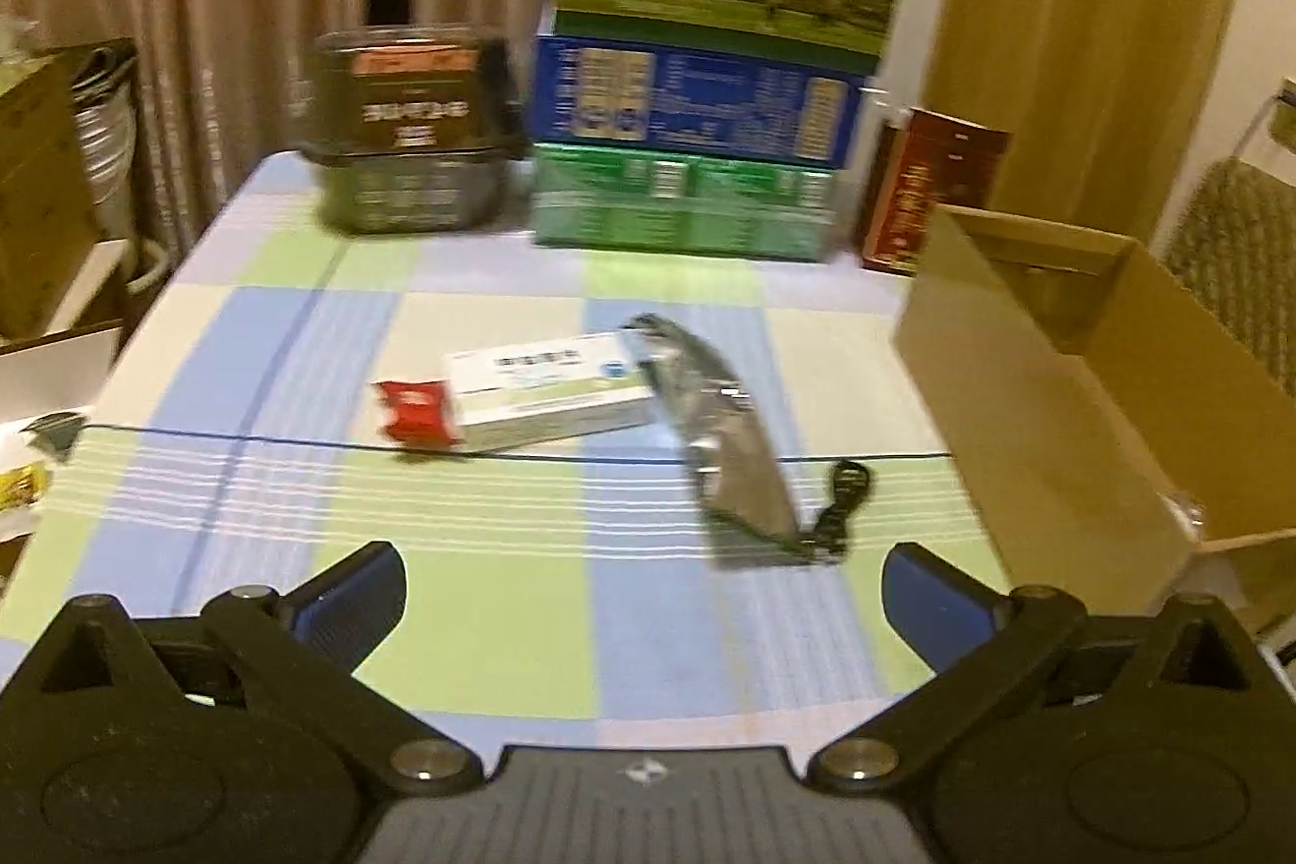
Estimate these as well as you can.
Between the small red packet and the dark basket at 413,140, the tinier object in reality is the small red packet.
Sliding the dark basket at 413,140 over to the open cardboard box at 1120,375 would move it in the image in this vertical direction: down.
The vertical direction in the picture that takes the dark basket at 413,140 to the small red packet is down.
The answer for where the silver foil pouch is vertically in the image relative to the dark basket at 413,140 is down.
